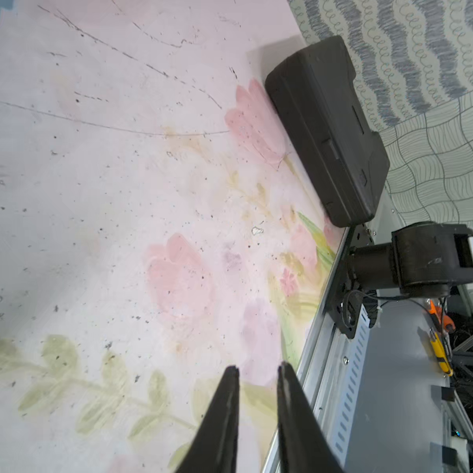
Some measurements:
> Seen from my wrist camera, is the black block at (328, 131) above or below my line, and how far?
1.6 inches up
> Is the black block at (328, 131) located at the right of the gripper, in this picture? True or false?
True
> How far ahead along the tool axis is the black block at (328, 131) from the TCP?
11.5 inches
